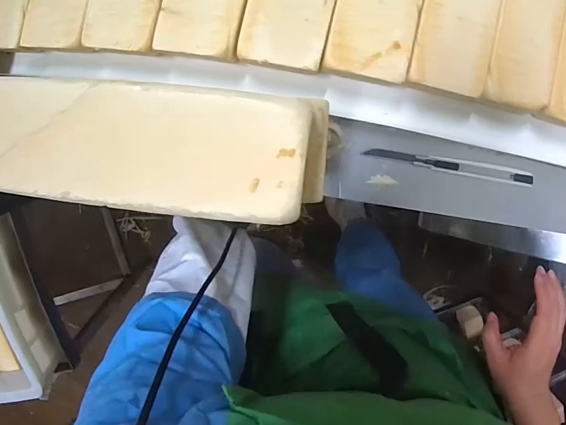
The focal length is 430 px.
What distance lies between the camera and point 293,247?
4.347 ft

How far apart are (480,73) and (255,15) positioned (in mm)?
213

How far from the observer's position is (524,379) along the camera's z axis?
0.396 metres

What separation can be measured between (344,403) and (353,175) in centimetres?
23.8

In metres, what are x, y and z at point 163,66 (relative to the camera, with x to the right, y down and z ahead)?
(-0.128, -0.145, 0.415)

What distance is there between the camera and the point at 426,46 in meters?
0.355

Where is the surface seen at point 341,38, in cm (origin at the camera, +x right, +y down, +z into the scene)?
(4.6, -15.2, 35.6)

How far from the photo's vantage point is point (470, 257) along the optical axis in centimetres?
135.3

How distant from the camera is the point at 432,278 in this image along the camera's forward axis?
1373 mm

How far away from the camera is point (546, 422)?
0.383 metres

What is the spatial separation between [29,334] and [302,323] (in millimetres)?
485

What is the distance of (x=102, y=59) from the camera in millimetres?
408

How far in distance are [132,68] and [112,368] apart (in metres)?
0.287

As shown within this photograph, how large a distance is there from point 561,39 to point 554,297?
28.6cm

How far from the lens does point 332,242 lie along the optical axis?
49.94 inches

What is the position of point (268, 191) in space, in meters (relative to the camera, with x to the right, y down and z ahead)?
(-0.009, -0.012, 0.262)

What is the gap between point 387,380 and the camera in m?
0.394
